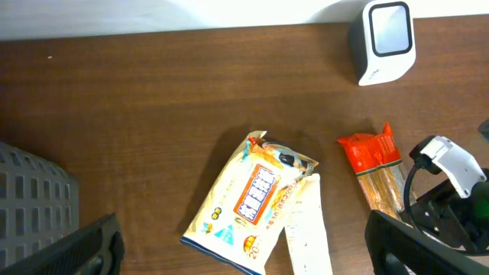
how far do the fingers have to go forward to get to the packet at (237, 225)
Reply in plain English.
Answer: The along-axis distance from the fingertips to the packet at (237, 225) works out to 0.203 metres.
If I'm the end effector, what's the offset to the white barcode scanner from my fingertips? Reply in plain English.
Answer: Relative to the gripper's fingertips, the white barcode scanner is positioned 0.221 metres to the right, 0.048 metres up and 0.369 metres forward.
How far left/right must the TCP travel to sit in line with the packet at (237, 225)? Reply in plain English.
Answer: Lining my fingers up with the packet at (237, 225) takes a sideways move of 0.013 metres to the left.
